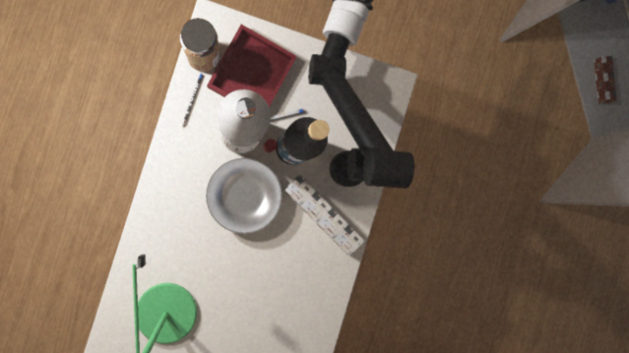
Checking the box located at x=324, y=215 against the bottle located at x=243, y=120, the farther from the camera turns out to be the box.
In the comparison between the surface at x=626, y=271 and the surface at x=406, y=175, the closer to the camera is the surface at x=406, y=175.
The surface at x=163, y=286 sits 36.0 inches from the camera.
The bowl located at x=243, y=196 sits 37.9 inches from the camera.
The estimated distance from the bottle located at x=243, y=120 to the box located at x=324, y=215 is 13.7 inches.
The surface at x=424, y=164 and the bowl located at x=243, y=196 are 39.4 inches apart.
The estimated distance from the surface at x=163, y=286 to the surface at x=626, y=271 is 74.0 inches.
